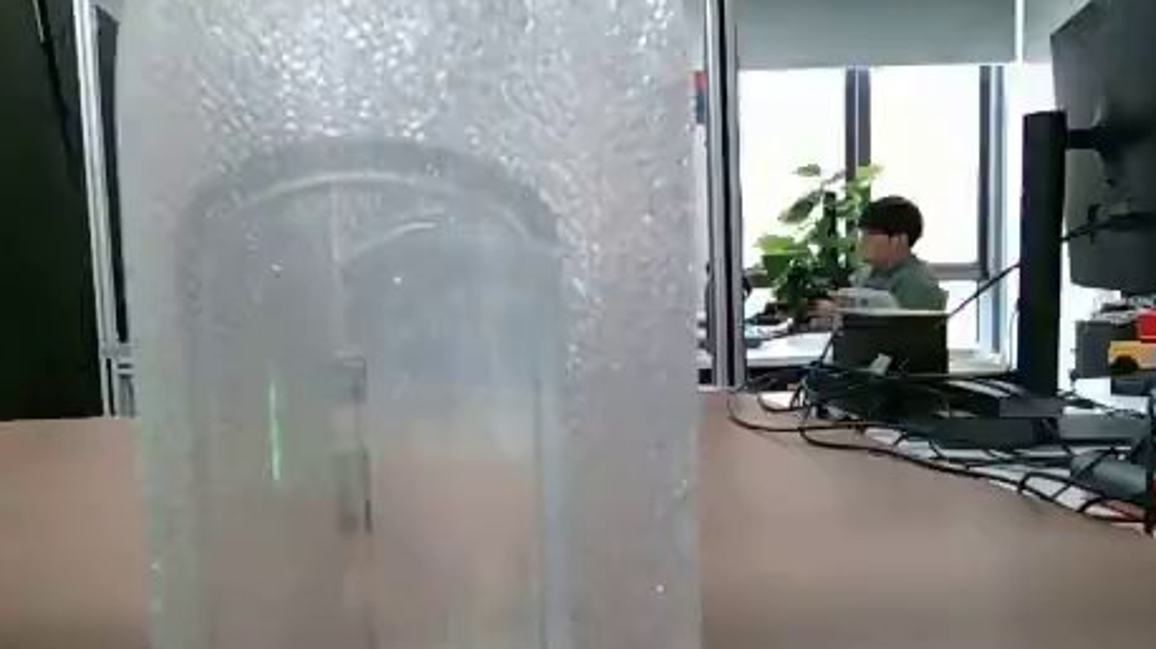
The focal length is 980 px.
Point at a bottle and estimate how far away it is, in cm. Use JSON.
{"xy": [407, 69], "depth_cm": 12.5}
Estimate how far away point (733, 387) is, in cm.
147.3
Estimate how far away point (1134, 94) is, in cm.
90.6
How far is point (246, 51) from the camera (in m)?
0.12
